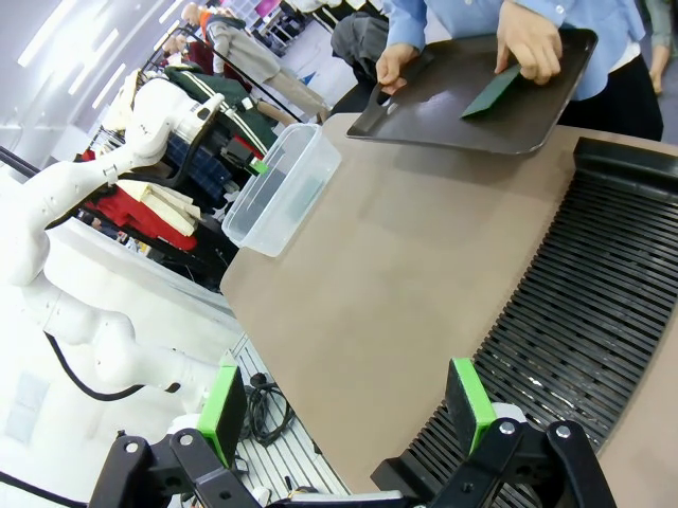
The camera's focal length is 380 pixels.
Operator: Could you check if the spot at pixel column 81, row 359 is closer to the camera than 130 in?
A: No
B: Yes
Robot: B: Yes
Operator: Where along the depth axis is the rack at column 572, row 297, counting from the camera?
A: 22 in
B: 14 in
C: 35 in
Robot: B: 14 in
Operator: Is the camera closer to the spot at pixel column 25, row 106 than to the spot at pixel column 611, row 383?
A: Yes
B: No
Robot: B: No
Operator: Checking: how far is the spot at pixel column 104, row 405 from the rack at column 572, row 297?
A: 133 in
B: 47 in
C: 79 in
D: 28 in
Robot: C: 79 in
Operator: Looking at this photo, what's the depth of the spot at pixel column 90, row 92?
A: 319 in
B: 197 in
C: 75 in
D: 121 in
Robot: D: 121 in
Operator: Going by depth from the camera, is the spot at pixel column 104, row 405 the nearer one relative to the spot at pixel column 660, row 365?
A: No
B: Yes
Robot: A: No
Operator: How far apart are the spot at pixel column 337, row 364 and the spot at pixel column 611, row 383 in real space, point to point?
A: 9 in
B: 16 in
Robot: B: 16 in
Operator: In this picture, how far from the camera is the spot at pixel column 337, row 364?
A: 11 in
B: 23 in
C: 16 in
D: 8 in
Robot: B: 23 in
